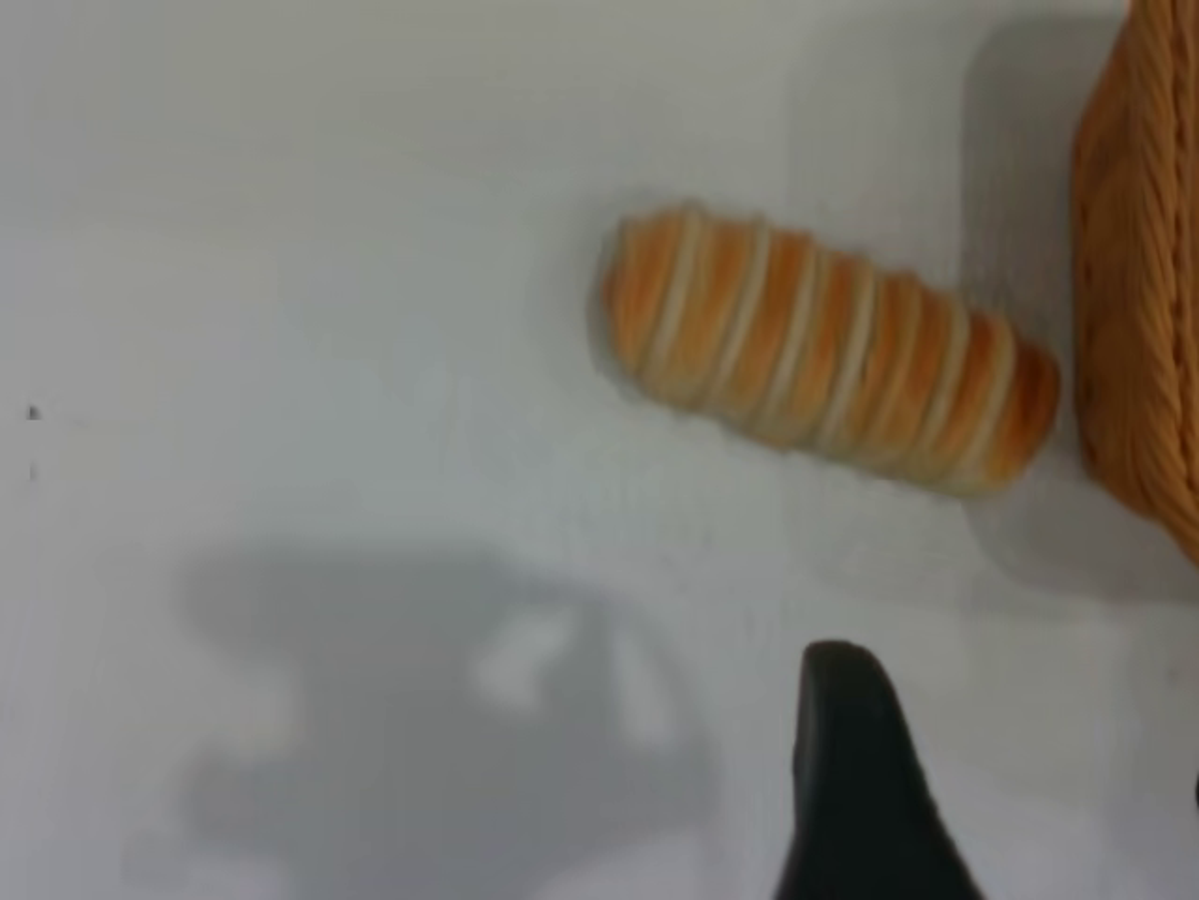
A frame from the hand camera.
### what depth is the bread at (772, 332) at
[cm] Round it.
roughly 30 centimetres

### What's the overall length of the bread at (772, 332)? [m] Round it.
roughly 0.13 metres

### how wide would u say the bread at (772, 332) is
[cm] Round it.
roughly 6 centimetres

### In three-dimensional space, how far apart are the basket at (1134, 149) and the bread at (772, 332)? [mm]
roughly 108 millimetres

